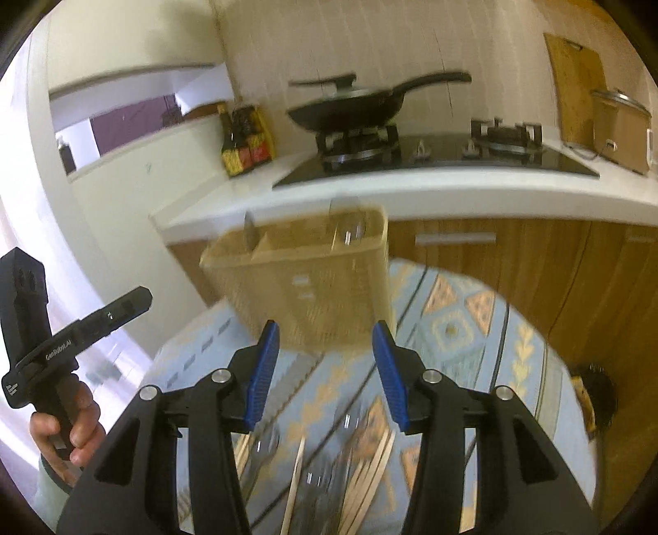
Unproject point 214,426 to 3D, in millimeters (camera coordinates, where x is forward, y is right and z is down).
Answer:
(54, -31, 44)

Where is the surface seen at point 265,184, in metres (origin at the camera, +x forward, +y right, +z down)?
(0.585, -0.153, -0.206)

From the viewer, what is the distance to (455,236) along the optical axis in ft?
1.248

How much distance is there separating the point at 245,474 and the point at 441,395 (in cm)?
23.9

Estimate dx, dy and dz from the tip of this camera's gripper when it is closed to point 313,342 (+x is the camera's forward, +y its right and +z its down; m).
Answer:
(0.157, -0.018, 0.051)

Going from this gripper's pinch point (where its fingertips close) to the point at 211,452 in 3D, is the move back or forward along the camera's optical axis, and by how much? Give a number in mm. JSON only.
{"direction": "back", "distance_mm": 83}

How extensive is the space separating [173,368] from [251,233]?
25.1 centimetres

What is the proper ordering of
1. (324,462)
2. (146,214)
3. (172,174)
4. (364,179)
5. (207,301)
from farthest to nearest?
(207,301) → (172,174) → (146,214) → (364,179) → (324,462)

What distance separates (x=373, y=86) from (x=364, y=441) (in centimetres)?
97.4

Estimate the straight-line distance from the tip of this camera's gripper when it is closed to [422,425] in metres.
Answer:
0.074

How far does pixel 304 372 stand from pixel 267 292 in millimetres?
109

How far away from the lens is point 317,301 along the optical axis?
0.240 m

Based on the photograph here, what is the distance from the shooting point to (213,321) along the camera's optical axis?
385 millimetres

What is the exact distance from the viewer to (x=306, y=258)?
20.7cm

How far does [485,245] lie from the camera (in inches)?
14.78

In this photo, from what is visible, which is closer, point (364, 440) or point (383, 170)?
point (364, 440)

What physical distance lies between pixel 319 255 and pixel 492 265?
14.34 inches

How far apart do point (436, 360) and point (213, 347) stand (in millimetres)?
305

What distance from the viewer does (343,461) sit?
18.4 centimetres

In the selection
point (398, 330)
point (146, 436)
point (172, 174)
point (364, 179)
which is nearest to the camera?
point (146, 436)

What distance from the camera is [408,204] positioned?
0.364m

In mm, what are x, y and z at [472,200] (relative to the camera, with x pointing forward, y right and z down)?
(327, 219, -102)

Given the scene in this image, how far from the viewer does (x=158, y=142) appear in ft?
1.786

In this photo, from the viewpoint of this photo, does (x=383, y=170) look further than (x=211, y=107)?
No

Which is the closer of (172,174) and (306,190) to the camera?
(306,190)

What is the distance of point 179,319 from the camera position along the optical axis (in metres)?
0.639

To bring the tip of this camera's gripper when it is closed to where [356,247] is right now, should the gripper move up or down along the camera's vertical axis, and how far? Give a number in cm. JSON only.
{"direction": "up", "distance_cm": 5.2}
